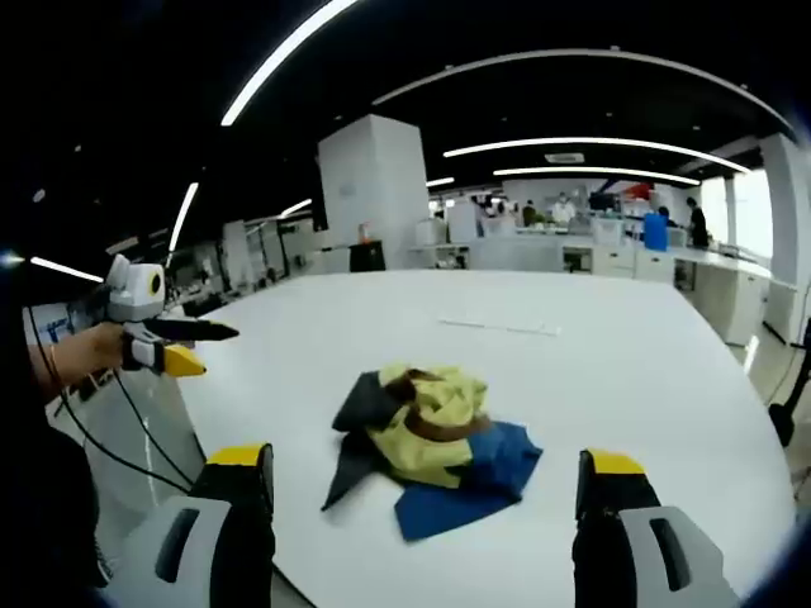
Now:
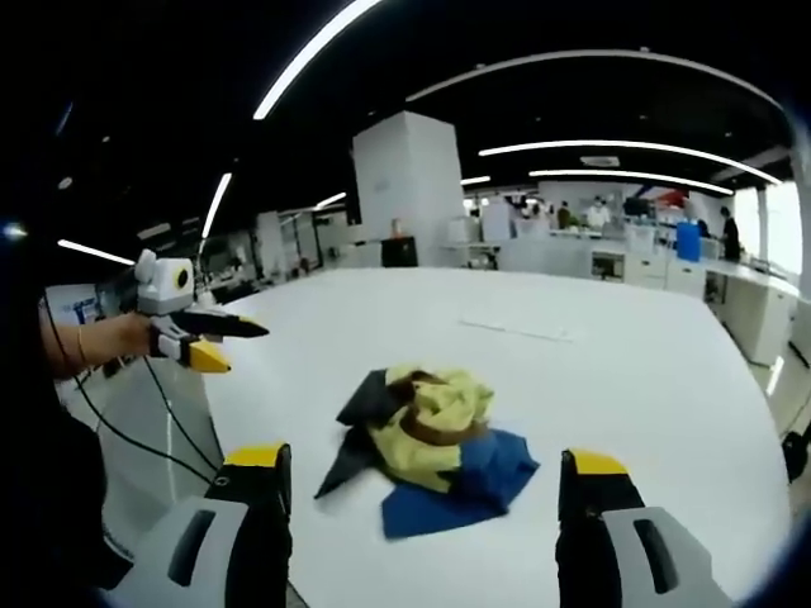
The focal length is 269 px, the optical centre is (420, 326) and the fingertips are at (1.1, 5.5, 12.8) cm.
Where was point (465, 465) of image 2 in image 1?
[476, 458]
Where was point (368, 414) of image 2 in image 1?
[365, 418]
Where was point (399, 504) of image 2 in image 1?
[412, 506]
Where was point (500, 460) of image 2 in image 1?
[506, 450]
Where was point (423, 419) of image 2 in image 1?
[426, 417]
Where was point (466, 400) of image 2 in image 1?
[464, 395]
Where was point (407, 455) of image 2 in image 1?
[414, 454]
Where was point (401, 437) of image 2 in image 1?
[405, 437]
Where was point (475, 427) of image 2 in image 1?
[477, 421]
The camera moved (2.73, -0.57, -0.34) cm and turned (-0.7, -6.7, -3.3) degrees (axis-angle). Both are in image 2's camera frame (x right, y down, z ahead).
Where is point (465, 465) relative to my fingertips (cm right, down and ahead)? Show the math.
In image 1: (476, 458)
Lens distortion: large, but it has little effect on this depth
With the camera's turn undone = (476, 458) rotated by (0.7, 6.7, 3.3) degrees = (501, 462)
Parallax in x = 501 − 465 = 36 px
Pixels from centre = 501 − 420 = 81 px
Depth = (focal length × move right − pixels from centre × move ahead) ÷ parallax = (269 × 2.73 − 81 × (-0.34)) ÷ 36 = (734.37 − (-27.54)) ÷ 36 = 761.91 ÷ 36 = 21.2 cm
Right of the camera ≈ 3.9 cm
Down from the camera ≈ 12.3 cm
Offset = (right, down, depth) − fingertips = (3.9, 12.3, 21.2) − (1.1, 5.5, 12.8) = (2.8, 6.8, 8.4) cm
Between the fingers? no
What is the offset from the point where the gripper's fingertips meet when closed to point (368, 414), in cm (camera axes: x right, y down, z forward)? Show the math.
In image 1: (365, 418)
Lens distortion: small
With the camera's turn undone = (365, 418) rotated by (0.7, 6.7, 3.3) degrees = (392, 410)
Parallax in x = 392 − 368 = 24 px
Pixels from centre = 392 − 420 = -28 px
Depth = (focal length × move right − pixels from centre × move ahead) ÷ parallax = (269 × 2.73 − (-28) × (-0.34)) ÷ 24 = (734.37 − 9.52) ÷ 24 = 724.85 ÷ 24 = 30.2 cm
Right of the camera ≈ -6.2 cm
Down from the camera ≈ 10.5 cm
Offset = (right, down, depth) − fingertips = (-6.2, 10.5, 30.2) − (1.1, 5.5, 12.8) = (-7.3, 5.0, 17.4) cm
Between the fingers? no
